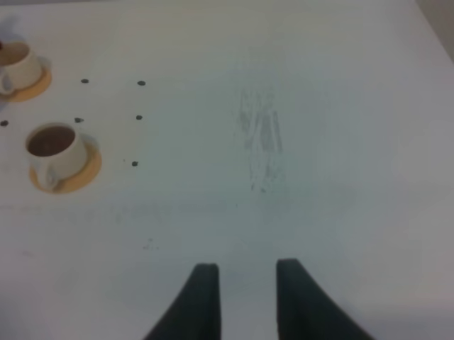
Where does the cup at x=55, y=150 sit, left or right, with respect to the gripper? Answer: Left.
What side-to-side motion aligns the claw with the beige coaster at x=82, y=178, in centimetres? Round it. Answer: For the beige coaster at x=82, y=178: 15 cm left.
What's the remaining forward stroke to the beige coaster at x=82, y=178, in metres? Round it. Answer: 0.31 m forward.
